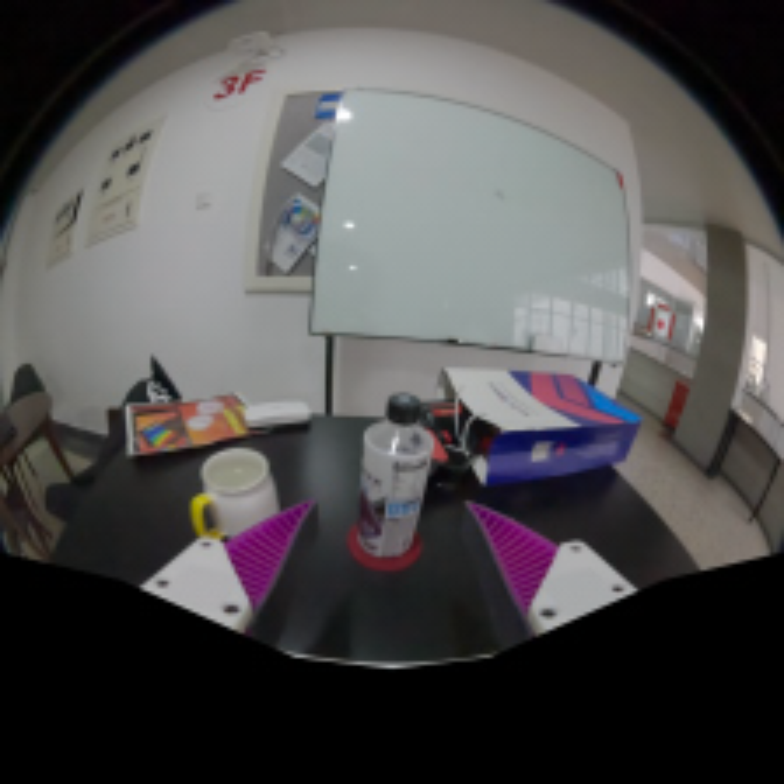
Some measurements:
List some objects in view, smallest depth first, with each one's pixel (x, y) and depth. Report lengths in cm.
1. white plastic object: [201, 579]; 6.8 cm
2. white plastic object: [579, 582]; 6.9 cm
3. clear plastic bottle: [397, 449]; 26.0 cm
4. red round coaster: [358, 551]; 32.0 cm
5. white mug: [239, 484]; 32.6 cm
6. blue cardboard box: [547, 425]; 46.2 cm
7. colorful magazine: [152, 428]; 46.2 cm
8. white plastic object: [260, 414]; 53.8 cm
9. black and red object: [435, 418]; 55.5 cm
10. whiteboard: [442, 218]; 79.6 cm
11. white plastic object: [204, 201]; 97.7 cm

